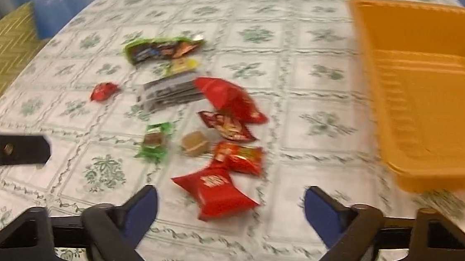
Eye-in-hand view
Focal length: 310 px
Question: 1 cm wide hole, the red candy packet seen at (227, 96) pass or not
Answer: no

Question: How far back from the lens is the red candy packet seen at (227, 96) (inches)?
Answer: 10.8 in

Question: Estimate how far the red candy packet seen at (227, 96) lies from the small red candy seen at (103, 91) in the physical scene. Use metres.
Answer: 0.182 m

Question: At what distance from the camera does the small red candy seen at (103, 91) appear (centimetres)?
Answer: 36.6 cm

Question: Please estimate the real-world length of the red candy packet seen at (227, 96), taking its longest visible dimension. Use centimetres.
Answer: 7.8 cm

